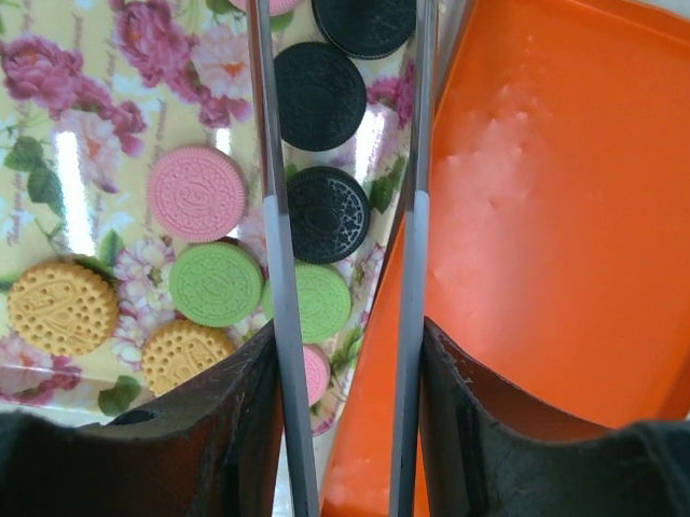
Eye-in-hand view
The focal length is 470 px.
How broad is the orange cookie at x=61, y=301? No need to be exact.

roughly 49 mm

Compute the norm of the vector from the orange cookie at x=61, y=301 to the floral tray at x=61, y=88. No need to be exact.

Close to 96 mm.

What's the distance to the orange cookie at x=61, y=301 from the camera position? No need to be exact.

218 mm from the camera.

